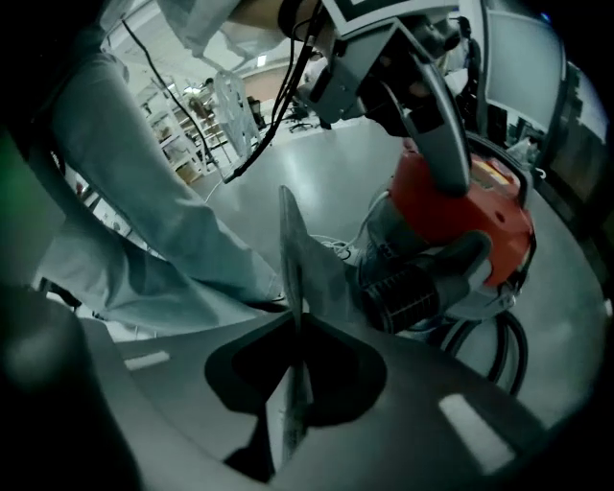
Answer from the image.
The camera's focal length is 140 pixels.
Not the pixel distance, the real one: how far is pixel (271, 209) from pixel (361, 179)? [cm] 64.6cm
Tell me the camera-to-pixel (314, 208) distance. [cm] 83.3cm
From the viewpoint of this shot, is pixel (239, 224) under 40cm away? No
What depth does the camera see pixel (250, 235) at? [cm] 84.2cm
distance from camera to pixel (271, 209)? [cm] 94.2cm
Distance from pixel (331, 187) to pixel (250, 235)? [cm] 60.2cm
